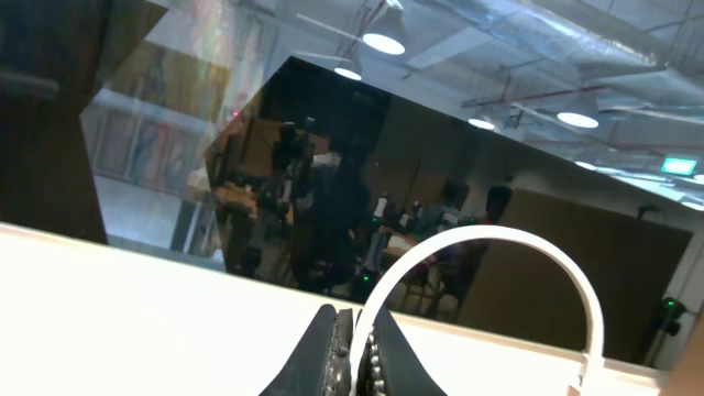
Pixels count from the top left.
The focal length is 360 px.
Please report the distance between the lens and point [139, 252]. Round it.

Depth: 0.65m.

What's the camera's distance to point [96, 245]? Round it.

Somewhere near 0.64m.

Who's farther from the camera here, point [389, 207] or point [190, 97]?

Point [389, 207] is the farther one.

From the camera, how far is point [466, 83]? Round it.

The depth is 0.70m.

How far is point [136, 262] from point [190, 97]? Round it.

Estimated: 0.31m.

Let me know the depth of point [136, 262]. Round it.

About 0.64m from the camera.

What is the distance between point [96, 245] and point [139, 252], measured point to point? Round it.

My estimate is 0.07m.

